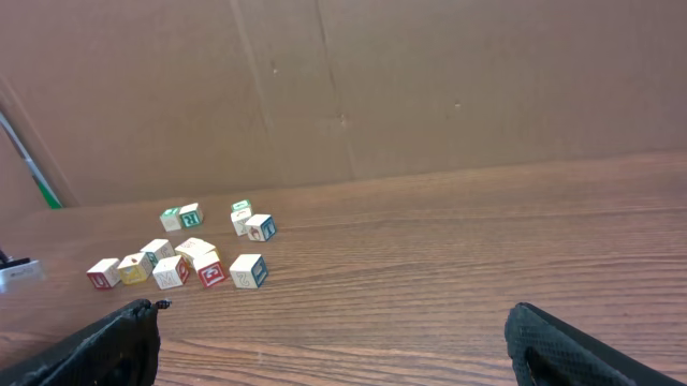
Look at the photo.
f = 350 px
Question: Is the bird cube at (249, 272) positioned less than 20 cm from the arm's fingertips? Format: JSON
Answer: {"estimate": false}

